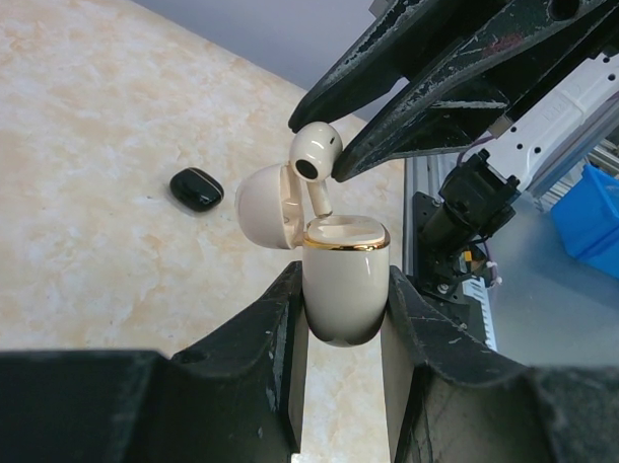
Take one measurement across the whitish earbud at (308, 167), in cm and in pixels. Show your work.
Physical size: about 1.2 cm
Edges: (290, 164), (331, 171)
Size in the image = sqrt((331 - 290)^2 + (171 - 164)^2) = 42 px
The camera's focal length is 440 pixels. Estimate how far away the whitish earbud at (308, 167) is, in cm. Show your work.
Depth = focal length * physical size / size in the image = 440 * 1.2 / 42 = 12.6 cm
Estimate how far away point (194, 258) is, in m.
0.428
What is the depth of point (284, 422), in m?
0.085
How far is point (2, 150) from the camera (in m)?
0.408
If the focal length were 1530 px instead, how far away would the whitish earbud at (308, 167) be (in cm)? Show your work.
Depth = focal length * physical size / size in the image = 1530 * 1.2 / 42 = 43.7 cm
